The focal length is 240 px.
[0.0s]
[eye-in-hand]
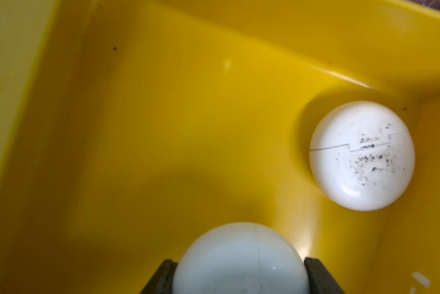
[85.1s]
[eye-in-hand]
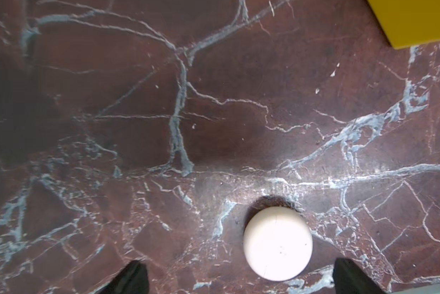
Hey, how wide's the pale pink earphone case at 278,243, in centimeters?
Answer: 4.8 cm
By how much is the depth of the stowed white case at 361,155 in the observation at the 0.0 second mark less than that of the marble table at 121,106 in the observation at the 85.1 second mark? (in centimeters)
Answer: 5.9 cm
